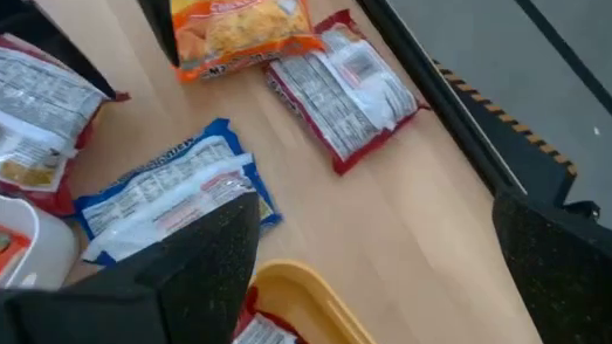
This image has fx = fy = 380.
Once the image is turned upside down by a half-turn rotation, is the red packet at <341, 91> on the right or left of the blue packet at <171, 188>?
=> left
For someone opposite the camera, to bring the blue packet at <171, 188> closer to the red packet at <341, 91>, should I say move it to your right or left?
=> left
Suppose the orange packet at <241, 20> is slid to the right in the camera's view while the gripper stays still. Relative to the gripper, is the orange packet at <241, 20> moving away from it or toward it?
=> toward it
